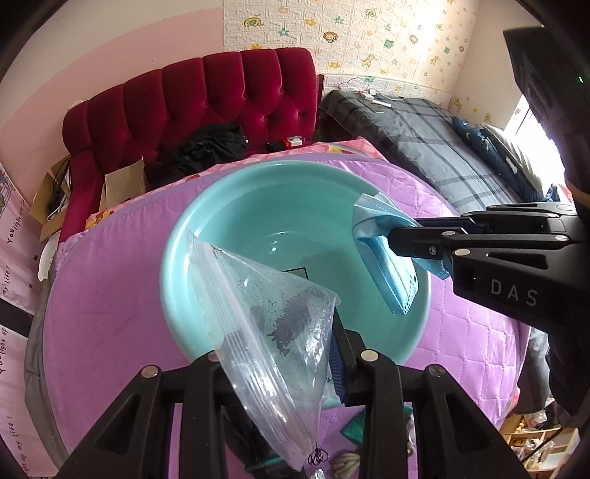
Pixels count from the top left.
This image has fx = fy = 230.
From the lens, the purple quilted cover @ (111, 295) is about 252 mm away.
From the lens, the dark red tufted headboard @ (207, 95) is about 744 mm away.
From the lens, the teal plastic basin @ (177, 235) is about 210 mm away.
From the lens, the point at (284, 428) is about 62 mm away.
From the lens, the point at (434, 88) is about 1236 mm away.
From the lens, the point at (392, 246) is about 133 mm away.
